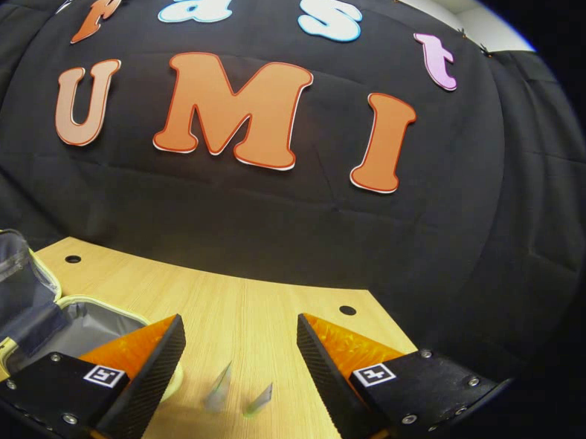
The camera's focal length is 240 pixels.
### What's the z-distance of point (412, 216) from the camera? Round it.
66 centimeters

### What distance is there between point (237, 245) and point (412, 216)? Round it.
52 centimeters

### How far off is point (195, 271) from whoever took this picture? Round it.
65 centimeters

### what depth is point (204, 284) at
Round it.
60 centimeters

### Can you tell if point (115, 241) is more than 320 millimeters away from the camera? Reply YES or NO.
YES

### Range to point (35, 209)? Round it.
46 centimeters

